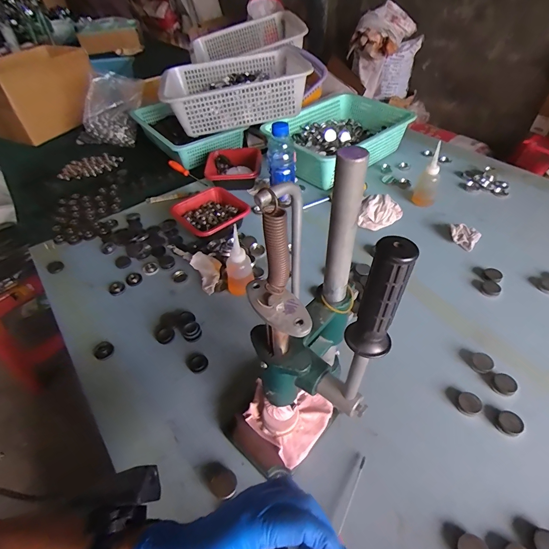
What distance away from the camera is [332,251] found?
34.1cm

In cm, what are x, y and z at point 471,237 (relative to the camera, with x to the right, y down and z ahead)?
(45.0, -8.6, 76.1)

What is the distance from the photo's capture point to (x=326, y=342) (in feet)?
1.44

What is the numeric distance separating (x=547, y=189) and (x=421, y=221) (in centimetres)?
38.4

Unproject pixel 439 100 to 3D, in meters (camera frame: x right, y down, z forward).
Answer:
(1.096, -1.156, 2.206)

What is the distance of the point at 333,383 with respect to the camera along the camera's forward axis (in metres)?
0.36

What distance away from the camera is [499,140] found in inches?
81.74

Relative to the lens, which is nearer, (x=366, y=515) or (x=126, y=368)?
(x=366, y=515)

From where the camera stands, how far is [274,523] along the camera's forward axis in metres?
0.24

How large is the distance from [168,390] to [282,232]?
43.1 cm

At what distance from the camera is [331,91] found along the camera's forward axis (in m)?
1.16

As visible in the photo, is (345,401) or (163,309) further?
(163,309)

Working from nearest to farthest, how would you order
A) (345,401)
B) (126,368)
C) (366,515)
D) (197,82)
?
1. (345,401)
2. (366,515)
3. (126,368)
4. (197,82)

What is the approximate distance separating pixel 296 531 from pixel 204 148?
3.202ft

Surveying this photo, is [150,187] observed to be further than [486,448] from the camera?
Yes

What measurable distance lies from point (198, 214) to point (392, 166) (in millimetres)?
604

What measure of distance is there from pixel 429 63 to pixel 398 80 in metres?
0.21

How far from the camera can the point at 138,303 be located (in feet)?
2.24

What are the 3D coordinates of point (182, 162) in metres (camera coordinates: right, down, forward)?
(-0.275, -0.335, 0.999)

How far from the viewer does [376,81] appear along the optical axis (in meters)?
2.15

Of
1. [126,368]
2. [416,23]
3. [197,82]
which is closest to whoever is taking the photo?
[126,368]

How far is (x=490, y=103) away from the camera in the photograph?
201.9cm

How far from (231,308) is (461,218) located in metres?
0.61
